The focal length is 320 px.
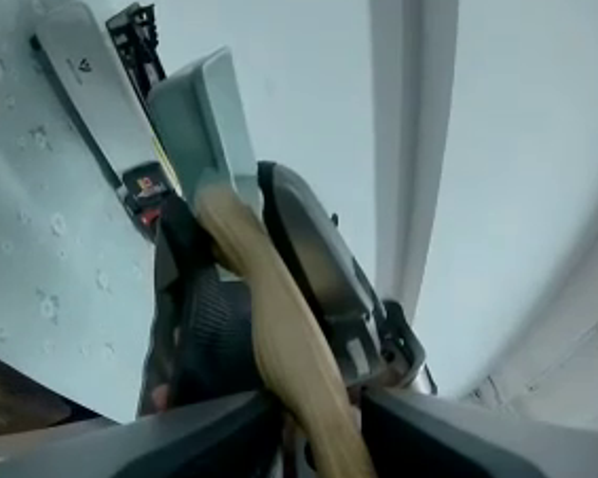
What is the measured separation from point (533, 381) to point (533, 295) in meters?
1.493

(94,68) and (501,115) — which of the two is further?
(501,115)

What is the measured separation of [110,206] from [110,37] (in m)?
0.190

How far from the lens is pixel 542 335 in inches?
96.94

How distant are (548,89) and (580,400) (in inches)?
115.12

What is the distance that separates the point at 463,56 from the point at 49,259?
852mm

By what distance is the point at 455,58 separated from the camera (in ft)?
2.085

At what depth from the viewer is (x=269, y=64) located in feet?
2.282

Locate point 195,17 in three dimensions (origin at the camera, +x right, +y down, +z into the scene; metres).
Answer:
(-0.227, -0.470, 0.583)

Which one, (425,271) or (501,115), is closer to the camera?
(501,115)

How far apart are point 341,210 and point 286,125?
38.3 centimetres

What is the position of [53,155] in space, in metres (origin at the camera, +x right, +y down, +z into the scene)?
(-0.238, -0.079, 0.262)

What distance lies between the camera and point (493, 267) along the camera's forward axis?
56.77 inches

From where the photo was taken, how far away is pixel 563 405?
7.487 feet

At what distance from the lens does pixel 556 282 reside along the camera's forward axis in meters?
1.970

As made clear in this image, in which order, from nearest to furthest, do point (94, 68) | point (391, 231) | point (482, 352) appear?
point (94, 68) → point (391, 231) → point (482, 352)

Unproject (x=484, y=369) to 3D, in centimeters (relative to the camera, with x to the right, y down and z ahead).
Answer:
(210.5, 150.5, 314.8)

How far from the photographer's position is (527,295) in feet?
6.241

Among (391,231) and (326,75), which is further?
(391,231)

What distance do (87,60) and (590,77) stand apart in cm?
133.8

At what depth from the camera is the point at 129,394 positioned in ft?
0.903

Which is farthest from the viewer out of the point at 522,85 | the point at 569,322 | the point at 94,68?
the point at 569,322

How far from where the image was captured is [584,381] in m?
2.028
